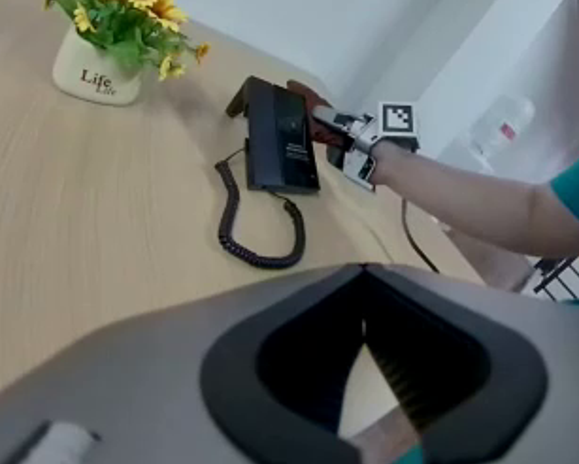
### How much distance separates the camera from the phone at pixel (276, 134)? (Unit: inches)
About 16.5 inches.

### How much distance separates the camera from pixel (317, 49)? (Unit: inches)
About 35.7 inches.

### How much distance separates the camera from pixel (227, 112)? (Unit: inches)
About 19.2 inches.

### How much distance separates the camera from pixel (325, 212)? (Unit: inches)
About 18.2 inches.

